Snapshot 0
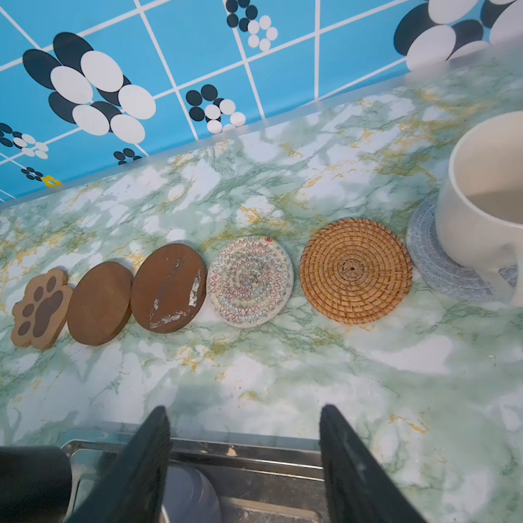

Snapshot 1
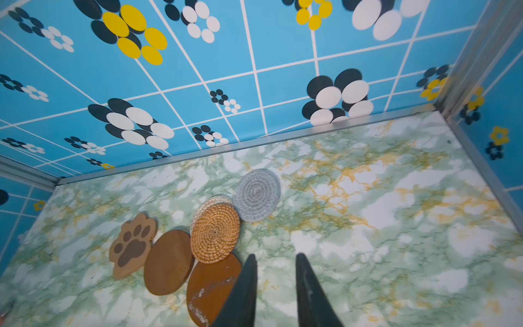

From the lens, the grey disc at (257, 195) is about 0.39 m away.
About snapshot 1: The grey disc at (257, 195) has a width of 0.11 m.
